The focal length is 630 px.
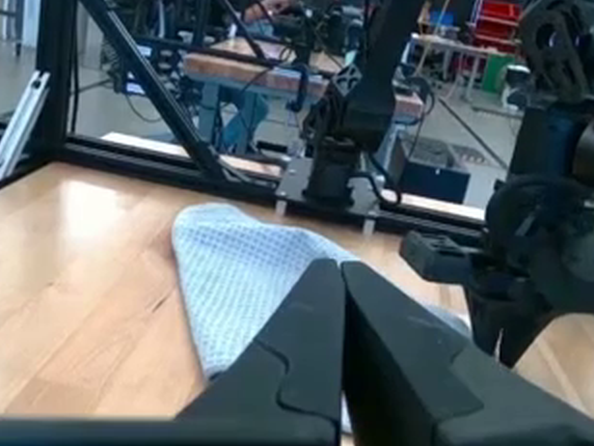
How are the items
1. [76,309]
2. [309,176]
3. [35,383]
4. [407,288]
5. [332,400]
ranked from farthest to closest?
[309,176]
[407,288]
[76,309]
[35,383]
[332,400]

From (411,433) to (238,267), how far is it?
523 mm

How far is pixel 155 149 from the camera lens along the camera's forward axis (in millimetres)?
829

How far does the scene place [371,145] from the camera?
0.744 meters

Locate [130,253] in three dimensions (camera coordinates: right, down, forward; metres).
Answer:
(-0.157, 0.028, 0.587)

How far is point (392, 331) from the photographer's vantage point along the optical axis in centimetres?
8.2

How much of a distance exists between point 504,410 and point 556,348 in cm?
55.9

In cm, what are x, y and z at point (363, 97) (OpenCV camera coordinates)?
(7.4, -14.1, 70.6)

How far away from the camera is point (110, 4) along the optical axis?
28.88 inches

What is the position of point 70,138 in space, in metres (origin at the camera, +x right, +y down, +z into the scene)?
(-0.297, -0.111, 0.806)

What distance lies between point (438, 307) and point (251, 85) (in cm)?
143.6

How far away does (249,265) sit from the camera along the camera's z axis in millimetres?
599

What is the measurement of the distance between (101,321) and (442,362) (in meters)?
0.434

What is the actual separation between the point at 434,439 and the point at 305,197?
2.333 feet

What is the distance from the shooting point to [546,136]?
16.72 inches

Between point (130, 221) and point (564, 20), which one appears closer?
point (564, 20)

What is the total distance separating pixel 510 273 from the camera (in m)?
0.458

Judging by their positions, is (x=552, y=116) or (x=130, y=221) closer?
(x=552, y=116)

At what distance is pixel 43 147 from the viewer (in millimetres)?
774

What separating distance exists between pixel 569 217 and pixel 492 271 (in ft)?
0.226

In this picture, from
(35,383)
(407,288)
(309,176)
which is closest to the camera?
(35,383)

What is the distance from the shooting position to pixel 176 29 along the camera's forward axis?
237.2 cm
